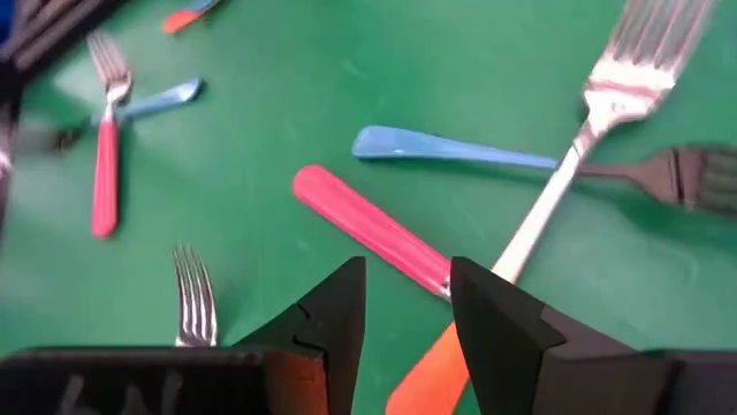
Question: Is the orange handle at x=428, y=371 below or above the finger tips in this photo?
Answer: below

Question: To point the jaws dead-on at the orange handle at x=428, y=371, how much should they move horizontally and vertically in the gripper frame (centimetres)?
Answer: right: 0.9 cm and down: 4.7 cm

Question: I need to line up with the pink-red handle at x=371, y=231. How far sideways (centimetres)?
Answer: left: 1.2 cm

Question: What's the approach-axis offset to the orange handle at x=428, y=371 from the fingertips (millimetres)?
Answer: 10 mm

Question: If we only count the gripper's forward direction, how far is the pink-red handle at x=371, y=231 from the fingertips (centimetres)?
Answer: 5.3 cm

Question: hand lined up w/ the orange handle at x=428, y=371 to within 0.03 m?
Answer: nope

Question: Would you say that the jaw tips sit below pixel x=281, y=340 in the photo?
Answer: nope

